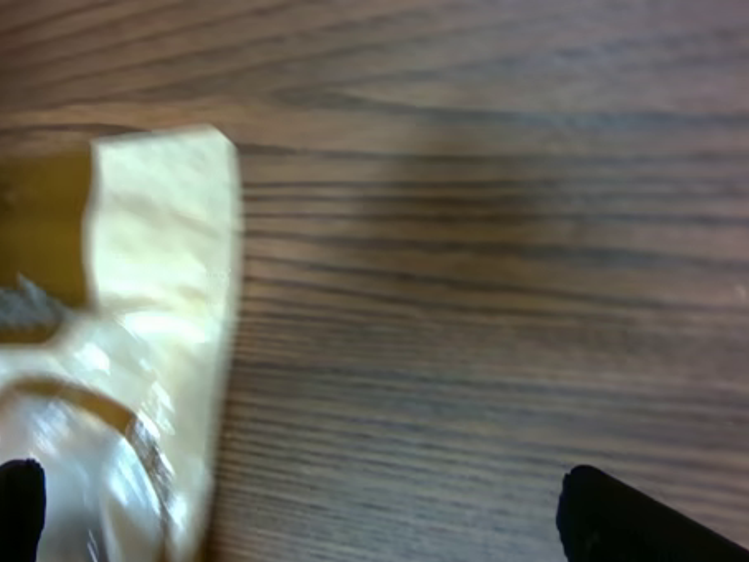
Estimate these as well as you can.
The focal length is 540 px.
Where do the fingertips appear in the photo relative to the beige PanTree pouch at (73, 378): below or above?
below
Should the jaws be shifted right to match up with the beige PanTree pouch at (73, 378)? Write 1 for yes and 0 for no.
0
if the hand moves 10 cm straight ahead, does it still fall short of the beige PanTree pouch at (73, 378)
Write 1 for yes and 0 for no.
0
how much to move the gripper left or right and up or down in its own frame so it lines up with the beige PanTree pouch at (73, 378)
7.4 cm left, then 2.3 cm down
